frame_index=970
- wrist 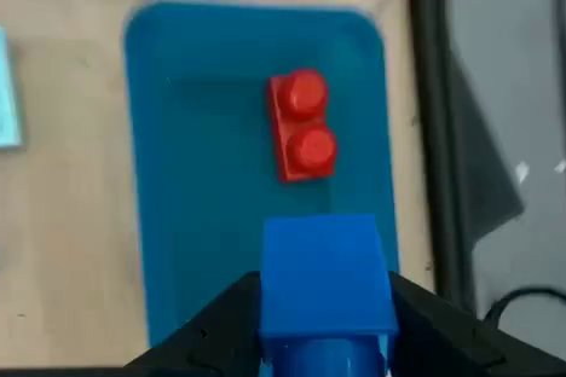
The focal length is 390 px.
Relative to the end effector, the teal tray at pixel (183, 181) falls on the left.
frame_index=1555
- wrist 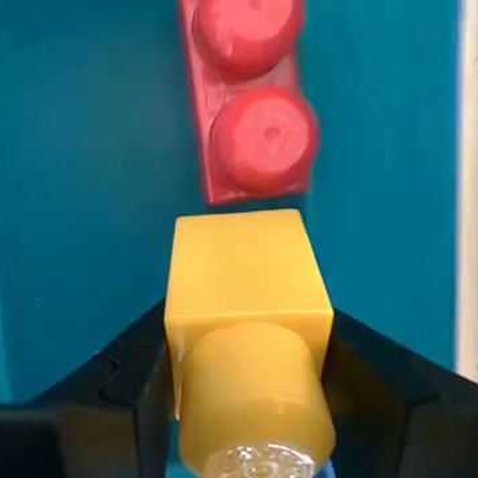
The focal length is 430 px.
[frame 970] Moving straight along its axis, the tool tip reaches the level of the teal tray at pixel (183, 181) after 0.13 m.
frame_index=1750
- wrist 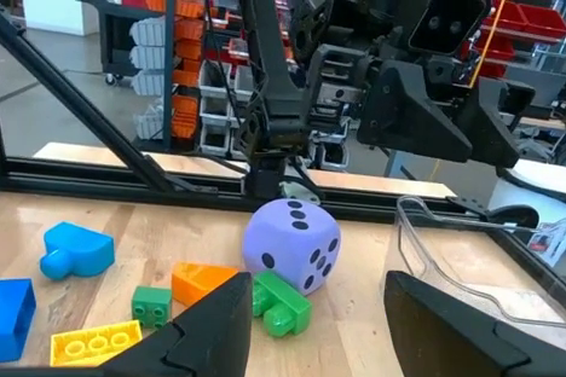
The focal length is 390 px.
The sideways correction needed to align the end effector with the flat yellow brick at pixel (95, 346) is 0.15 m left.
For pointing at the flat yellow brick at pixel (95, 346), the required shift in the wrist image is down.
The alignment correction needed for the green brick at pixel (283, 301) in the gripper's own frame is 0.01 m left and 0.14 m down.
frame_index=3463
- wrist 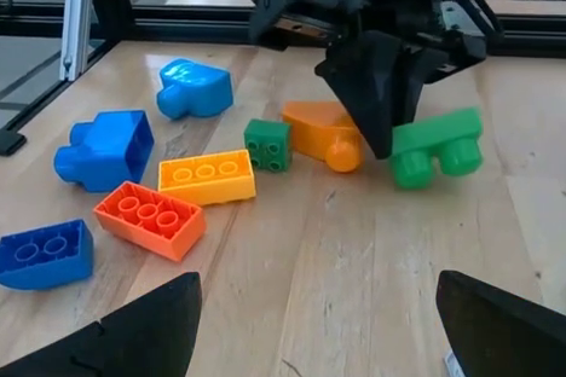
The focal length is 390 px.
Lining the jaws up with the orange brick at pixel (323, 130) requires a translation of 0.02 m right and 0.02 m up.
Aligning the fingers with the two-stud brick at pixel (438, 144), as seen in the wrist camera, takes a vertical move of 0.01 m up.
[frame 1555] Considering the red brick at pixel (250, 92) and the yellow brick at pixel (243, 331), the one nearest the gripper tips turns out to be the yellow brick.
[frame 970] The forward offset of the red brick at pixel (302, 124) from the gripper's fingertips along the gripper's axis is 0.14 m.
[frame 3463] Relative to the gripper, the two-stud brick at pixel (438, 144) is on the right.
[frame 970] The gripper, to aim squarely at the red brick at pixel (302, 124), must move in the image up.
